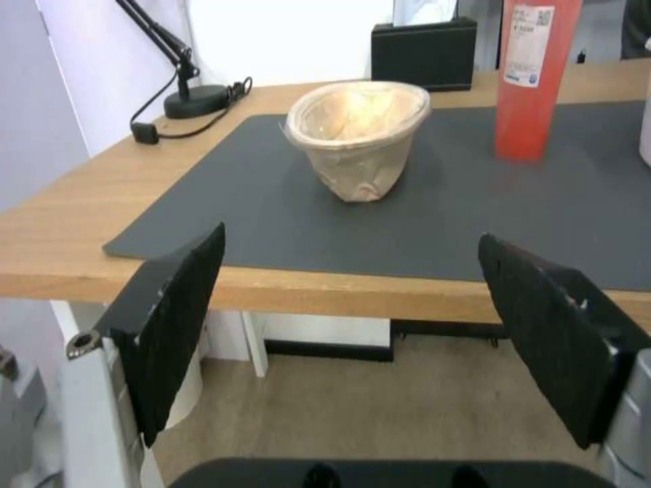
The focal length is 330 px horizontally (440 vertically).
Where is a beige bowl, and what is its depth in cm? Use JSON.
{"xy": [353, 127], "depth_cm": 41.8}
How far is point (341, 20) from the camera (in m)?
0.782
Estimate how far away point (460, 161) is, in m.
0.399
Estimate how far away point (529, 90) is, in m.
0.347
